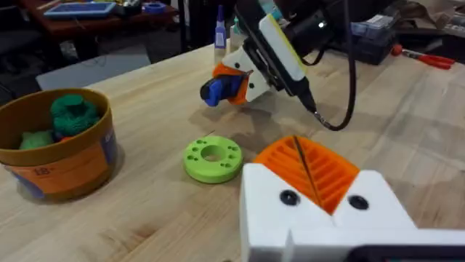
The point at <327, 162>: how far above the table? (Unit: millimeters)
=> 197 mm
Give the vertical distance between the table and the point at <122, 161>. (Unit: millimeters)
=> 0 mm
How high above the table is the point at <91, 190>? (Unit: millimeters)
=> 0 mm
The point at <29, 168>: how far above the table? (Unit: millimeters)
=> 75 mm
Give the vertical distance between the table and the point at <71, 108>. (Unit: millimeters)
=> 100 mm
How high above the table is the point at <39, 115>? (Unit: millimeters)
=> 70 mm
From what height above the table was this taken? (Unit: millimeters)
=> 291 mm
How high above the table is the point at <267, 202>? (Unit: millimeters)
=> 199 mm
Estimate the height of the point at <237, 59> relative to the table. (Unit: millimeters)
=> 107 mm
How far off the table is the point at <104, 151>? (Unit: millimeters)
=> 56 mm
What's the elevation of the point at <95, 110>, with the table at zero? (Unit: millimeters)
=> 81 mm
